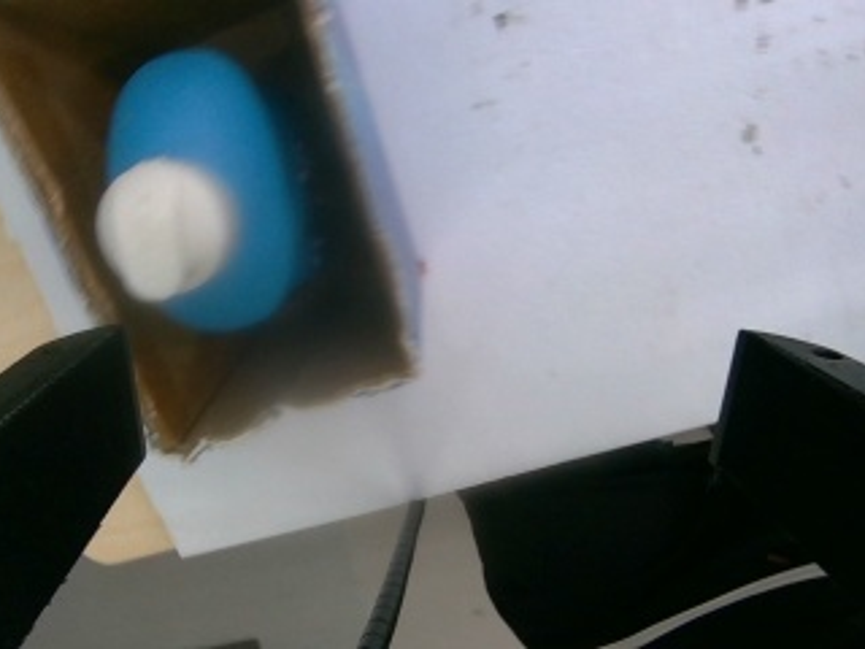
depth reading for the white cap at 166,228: 0.135 m
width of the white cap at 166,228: 0.032 m
